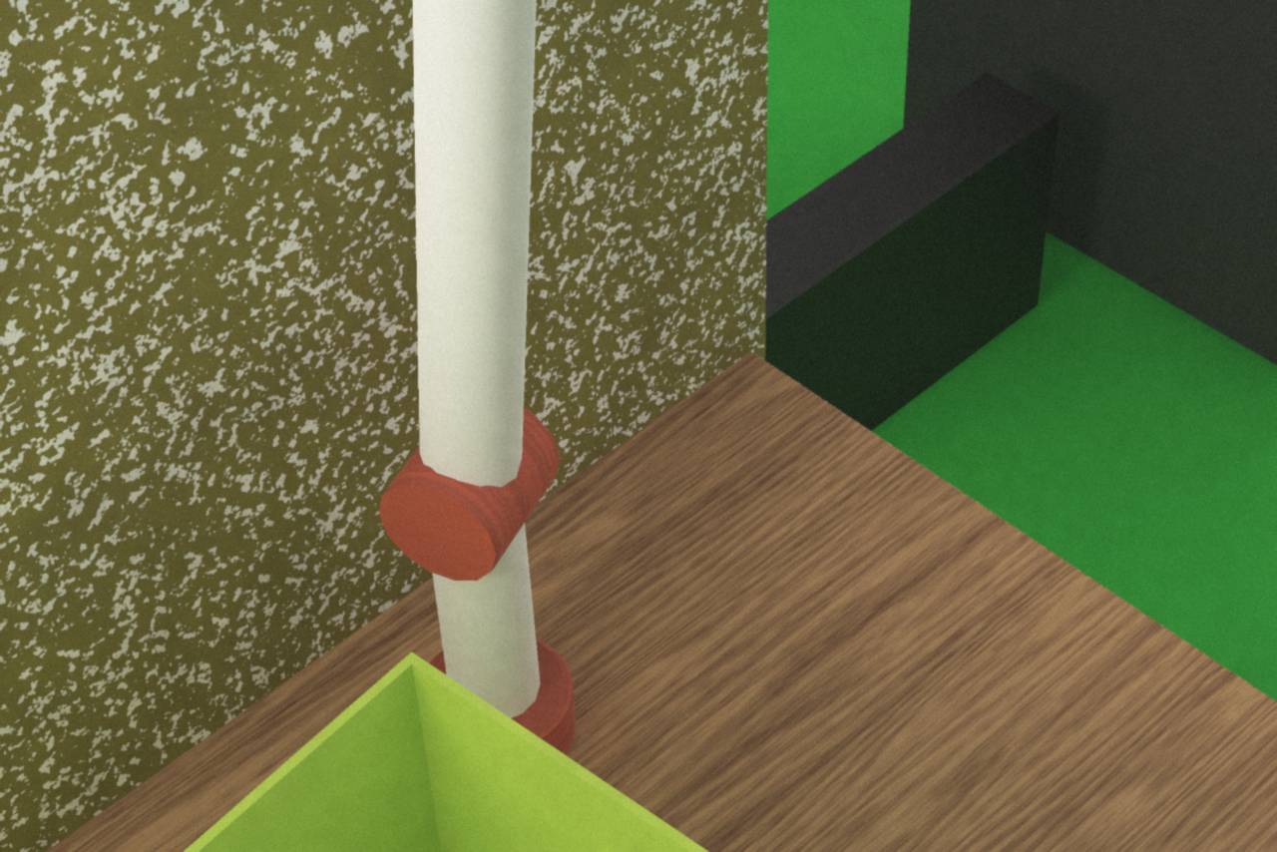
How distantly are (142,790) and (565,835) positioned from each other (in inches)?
10.64

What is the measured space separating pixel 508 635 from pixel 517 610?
0.01 m

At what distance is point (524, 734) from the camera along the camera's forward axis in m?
0.96

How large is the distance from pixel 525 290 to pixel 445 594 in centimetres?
18.1

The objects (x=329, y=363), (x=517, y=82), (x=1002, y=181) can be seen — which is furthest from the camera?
(x=1002, y=181)

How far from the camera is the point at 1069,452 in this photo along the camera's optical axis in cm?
234.6

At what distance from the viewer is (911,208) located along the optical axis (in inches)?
87.16

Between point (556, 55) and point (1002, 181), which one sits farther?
point (1002, 181)

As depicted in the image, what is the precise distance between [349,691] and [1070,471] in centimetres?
126.6

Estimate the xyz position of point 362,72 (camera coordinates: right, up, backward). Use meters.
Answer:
(-0.116, 0.149, -1.019)

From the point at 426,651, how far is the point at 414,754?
0.626ft

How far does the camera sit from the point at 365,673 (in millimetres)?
1204

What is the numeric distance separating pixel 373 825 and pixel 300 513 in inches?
7.11

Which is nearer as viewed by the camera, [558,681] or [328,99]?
[328,99]

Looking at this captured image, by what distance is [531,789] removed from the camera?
0.98 metres

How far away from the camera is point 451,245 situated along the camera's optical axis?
0.92m

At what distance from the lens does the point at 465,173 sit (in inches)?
35.05

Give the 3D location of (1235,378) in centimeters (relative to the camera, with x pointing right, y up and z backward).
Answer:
(59.6, 4.7, -241.0)

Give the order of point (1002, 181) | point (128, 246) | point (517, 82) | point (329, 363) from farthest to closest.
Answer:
point (1002, 181) > point (329, 363) > point (128, 246) > point (517, 82)

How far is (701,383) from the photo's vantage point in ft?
4.39

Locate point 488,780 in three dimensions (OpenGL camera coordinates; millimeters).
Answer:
(-62, -148, -1005)

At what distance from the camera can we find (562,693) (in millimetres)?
1147

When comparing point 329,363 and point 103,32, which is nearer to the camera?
point 103,32
